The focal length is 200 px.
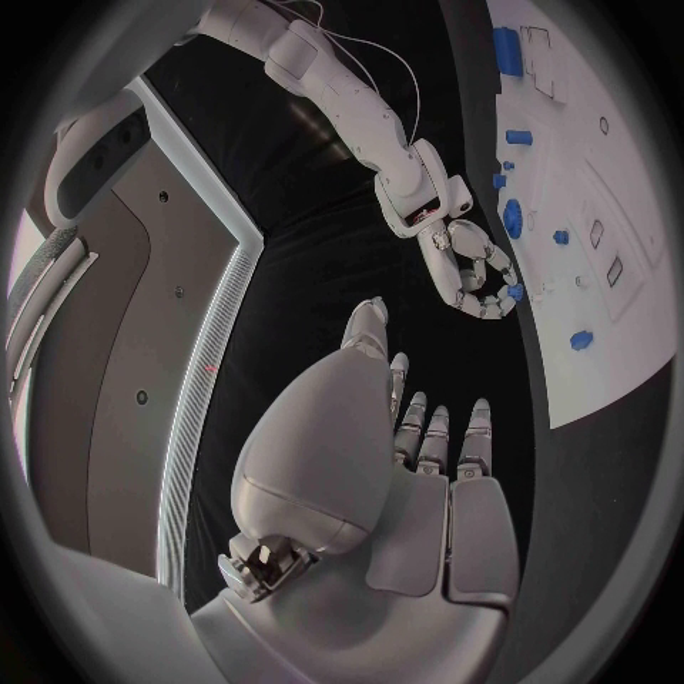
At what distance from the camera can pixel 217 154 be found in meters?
1.099

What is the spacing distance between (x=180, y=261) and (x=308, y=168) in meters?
1.067

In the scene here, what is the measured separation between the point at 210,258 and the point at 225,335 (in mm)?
513

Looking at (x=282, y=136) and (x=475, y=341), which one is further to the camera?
(x=282, y=136)

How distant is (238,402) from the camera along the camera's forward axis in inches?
40.43

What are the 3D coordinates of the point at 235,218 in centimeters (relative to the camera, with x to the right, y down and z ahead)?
(-94.7, -87.1, 140.7)

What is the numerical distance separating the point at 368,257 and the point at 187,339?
51.59 inches

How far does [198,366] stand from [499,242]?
5.367ft

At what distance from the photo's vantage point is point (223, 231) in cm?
133.3

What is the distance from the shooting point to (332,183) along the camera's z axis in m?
1.195

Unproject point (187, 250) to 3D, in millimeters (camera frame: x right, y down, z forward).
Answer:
(-1170, -559, 1104)

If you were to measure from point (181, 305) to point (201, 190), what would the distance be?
768mm

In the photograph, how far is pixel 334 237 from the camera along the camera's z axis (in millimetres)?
1153

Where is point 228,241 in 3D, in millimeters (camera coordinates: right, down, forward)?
(-978, -691, 1387)

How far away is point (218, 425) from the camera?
41.04 inches

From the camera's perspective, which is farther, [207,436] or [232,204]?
[232,204]

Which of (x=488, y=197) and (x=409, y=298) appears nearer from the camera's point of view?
(x=488, y=197)

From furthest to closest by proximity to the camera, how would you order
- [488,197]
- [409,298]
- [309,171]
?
[309,171] > [409,298] > [488,197]

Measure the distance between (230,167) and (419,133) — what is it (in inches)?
56.48

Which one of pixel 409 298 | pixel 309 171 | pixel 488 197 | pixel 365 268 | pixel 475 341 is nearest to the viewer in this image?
pixel 488 197

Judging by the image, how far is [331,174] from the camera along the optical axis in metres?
1.148

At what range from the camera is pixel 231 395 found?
1081 mm

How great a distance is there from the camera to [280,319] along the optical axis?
3.621ft
